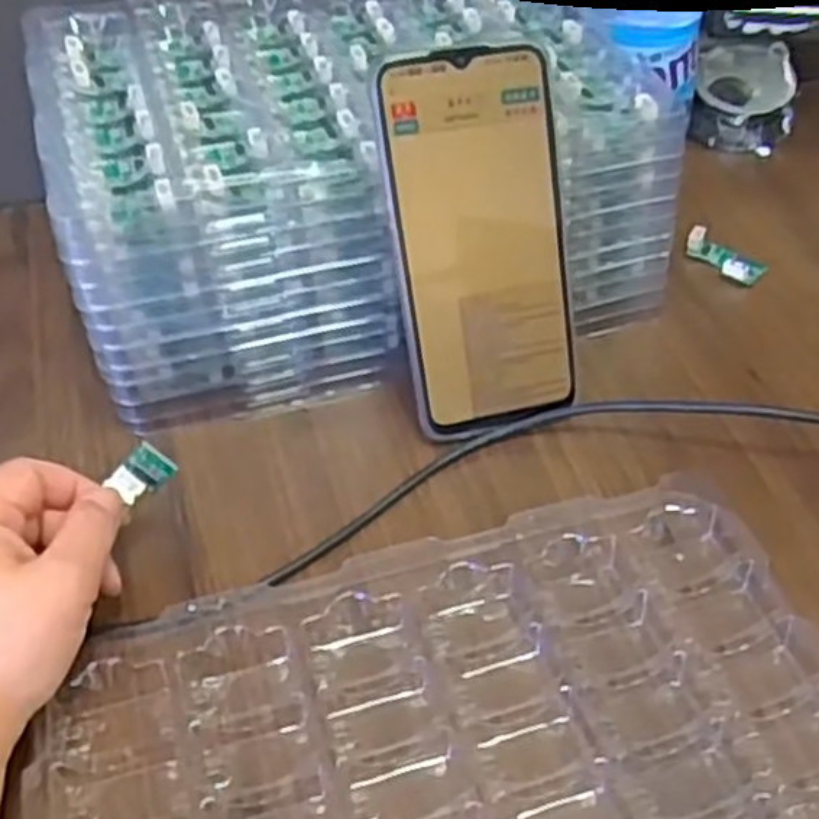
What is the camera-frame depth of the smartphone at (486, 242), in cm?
43.5
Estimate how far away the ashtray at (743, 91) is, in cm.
64.7
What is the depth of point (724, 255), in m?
0.551
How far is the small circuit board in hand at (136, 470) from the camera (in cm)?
39.9
